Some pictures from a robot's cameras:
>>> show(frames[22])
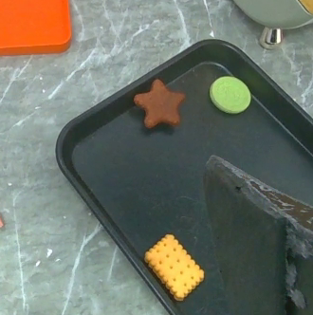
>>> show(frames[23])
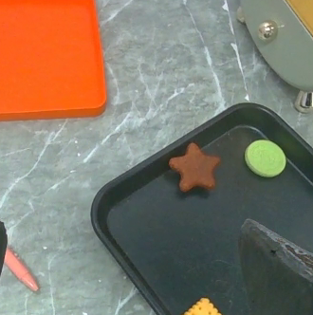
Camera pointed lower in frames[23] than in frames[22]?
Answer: No.
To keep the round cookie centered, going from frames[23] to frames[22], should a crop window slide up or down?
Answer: Up.
